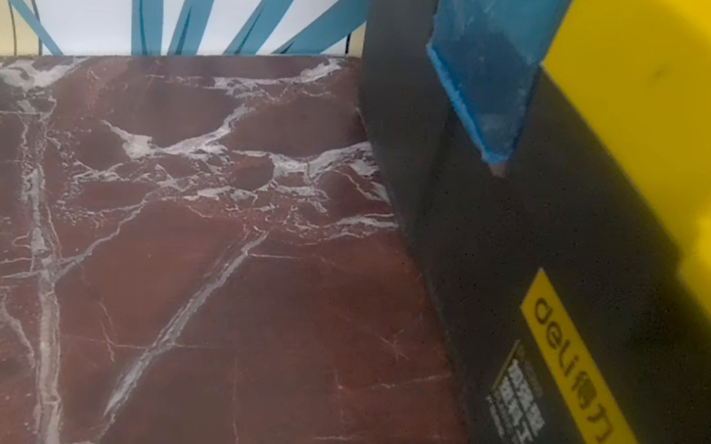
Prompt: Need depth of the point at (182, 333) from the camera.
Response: 23.5 centimetres.

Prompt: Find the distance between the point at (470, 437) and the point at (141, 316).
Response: 13.6 centimetres.

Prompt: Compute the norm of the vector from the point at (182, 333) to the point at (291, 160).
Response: 12.5 centimetres.

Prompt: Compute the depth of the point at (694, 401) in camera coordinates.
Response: 10.9 centimetres.

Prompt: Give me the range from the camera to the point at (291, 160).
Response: 32.9 centimetres.

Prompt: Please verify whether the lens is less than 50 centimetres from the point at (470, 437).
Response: Yes.

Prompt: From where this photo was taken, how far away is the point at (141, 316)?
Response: 23.8 centimetres.

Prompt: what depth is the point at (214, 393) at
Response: 21.9 centimetres.

